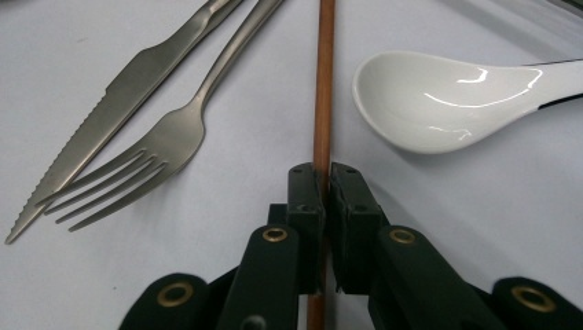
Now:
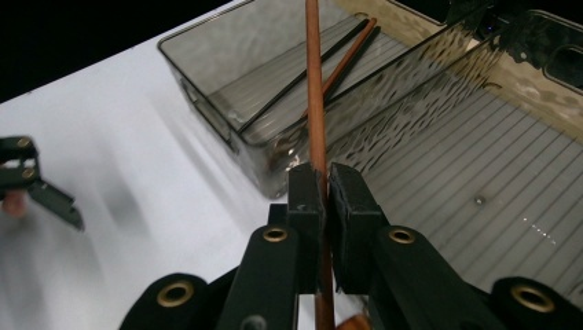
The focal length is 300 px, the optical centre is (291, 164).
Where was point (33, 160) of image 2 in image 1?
out of view
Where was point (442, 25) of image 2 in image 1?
out of view
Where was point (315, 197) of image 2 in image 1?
on the gripper
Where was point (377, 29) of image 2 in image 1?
out of view
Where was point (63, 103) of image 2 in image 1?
out of view
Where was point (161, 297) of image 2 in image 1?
on the gripper
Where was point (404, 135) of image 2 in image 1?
out of view
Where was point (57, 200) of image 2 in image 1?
out of view
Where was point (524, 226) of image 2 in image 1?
out of view
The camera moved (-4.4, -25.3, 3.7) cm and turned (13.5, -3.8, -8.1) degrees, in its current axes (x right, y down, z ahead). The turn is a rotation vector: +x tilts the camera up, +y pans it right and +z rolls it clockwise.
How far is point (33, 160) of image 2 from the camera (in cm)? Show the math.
In image 1: out of view, so can't triangulate
Estimated depth: about 20.2 cm
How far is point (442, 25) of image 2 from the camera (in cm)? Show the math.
In image 1: out of view, so can't triangulate
Estimated depth: about 31.3 cm
